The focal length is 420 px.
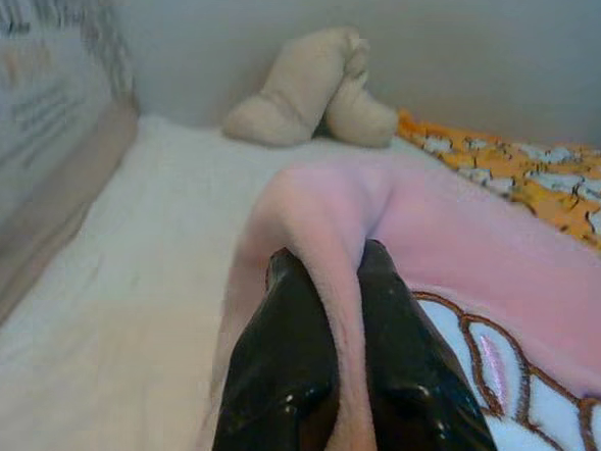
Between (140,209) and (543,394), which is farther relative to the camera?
(140,209)

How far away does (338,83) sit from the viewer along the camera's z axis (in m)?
1.117

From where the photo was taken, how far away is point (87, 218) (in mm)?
623

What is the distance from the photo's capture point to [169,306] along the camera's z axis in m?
0.462

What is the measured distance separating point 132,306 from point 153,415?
5.84 inches

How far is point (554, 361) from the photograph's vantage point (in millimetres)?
103

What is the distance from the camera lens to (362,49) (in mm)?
1105

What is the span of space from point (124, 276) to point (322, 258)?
1.595ft

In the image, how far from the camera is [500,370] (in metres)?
0.094

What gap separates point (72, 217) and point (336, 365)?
65.0cm

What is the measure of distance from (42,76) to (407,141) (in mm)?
989

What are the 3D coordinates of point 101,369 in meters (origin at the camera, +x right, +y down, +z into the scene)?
(-0.178, 0.129, 0.373)

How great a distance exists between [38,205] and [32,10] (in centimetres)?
26.9

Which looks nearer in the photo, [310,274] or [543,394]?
[310,274]

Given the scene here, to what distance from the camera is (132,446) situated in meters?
0.312

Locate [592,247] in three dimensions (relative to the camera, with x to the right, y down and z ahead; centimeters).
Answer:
(48.9, 3.7, 70.4)

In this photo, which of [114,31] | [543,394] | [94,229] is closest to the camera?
[543,394]

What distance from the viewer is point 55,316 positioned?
0.428 metres

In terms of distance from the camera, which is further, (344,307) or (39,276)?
(39,276)

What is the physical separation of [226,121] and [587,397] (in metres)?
1.063

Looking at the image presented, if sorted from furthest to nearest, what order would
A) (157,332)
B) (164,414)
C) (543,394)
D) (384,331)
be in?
(157,332)
(164,414)
(543,394)
(384,331)

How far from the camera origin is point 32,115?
0.541 m

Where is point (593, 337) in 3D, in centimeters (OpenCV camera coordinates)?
(7.9, 3.0, 11.4)
